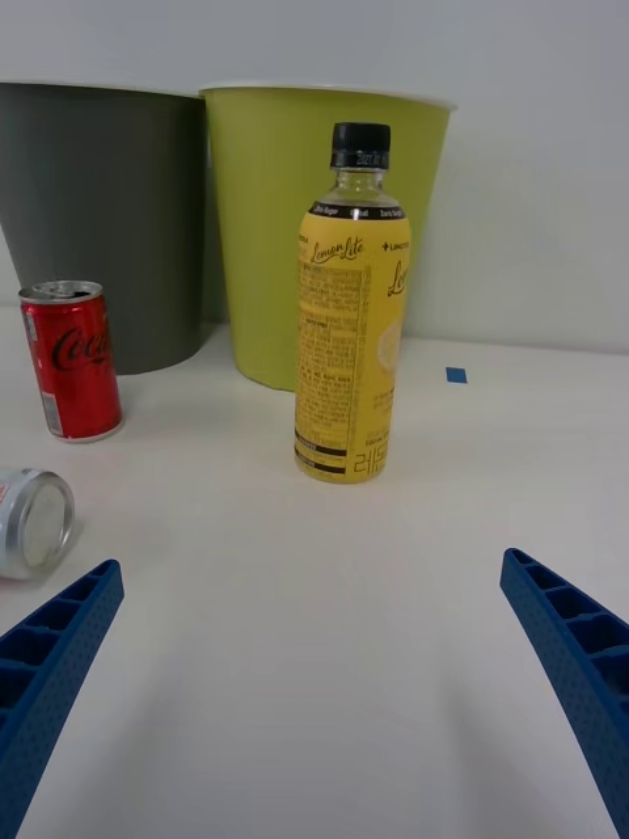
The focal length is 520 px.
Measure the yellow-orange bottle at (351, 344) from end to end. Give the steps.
Real size ~ 20.3 cm
Opposite edges: (349, 482), (356, 124)
Apparent size = sqrt((356 - 349)**2 + (482 - 124)**2) = 358 px
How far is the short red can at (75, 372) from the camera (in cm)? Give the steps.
Real size ~ 11.2 cm
Opposite edges: (58, 282), (89, 440)
Apparent size = sqrt((89 - 58)**2 + (440 - 282)**2) = 161 px
Distance = focal length * real size / apparent size = 520 * 11.2 / 161 = 36.2 cm
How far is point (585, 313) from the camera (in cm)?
56.8
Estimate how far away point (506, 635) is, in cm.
23.6
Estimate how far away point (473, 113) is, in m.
0.484
